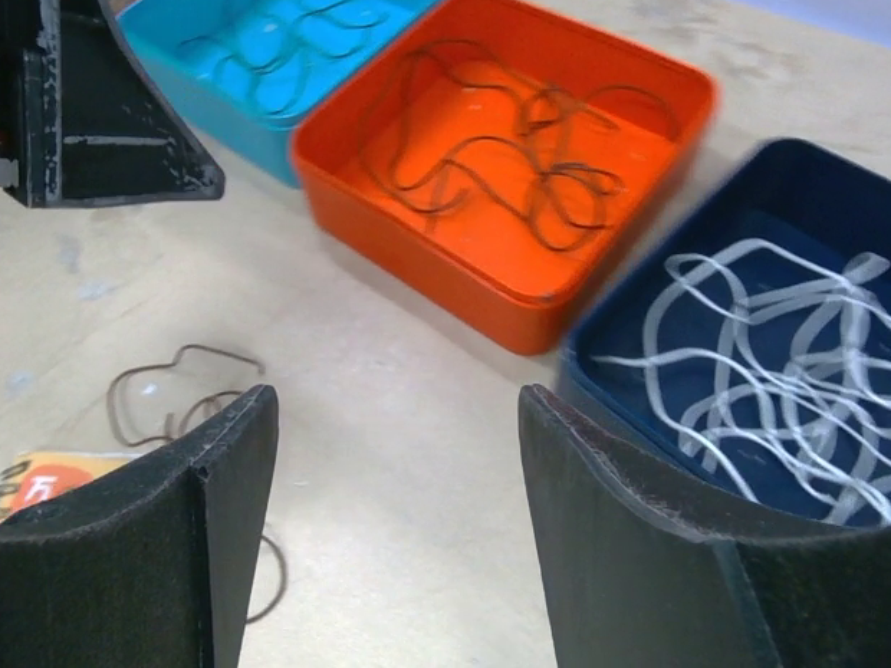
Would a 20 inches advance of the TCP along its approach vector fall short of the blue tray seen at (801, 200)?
no

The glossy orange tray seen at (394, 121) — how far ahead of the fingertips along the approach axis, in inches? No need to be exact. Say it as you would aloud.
twelve inches

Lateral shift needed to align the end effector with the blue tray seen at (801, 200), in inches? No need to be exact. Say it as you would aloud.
right by nine inches

